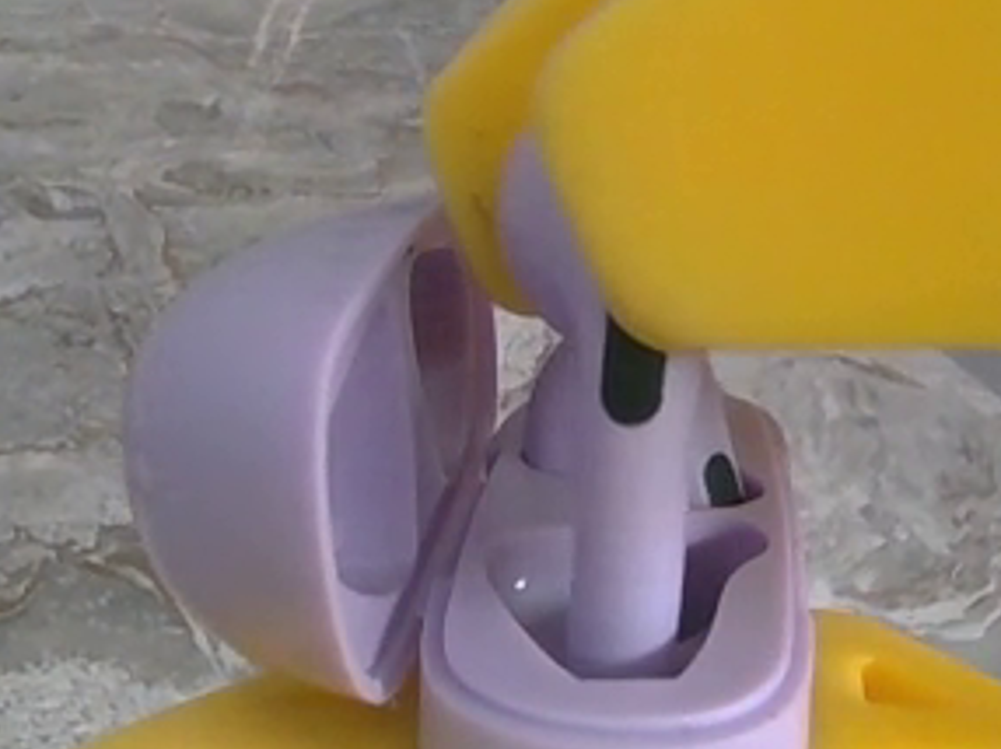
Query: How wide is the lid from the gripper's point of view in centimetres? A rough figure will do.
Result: about 2 centimeters
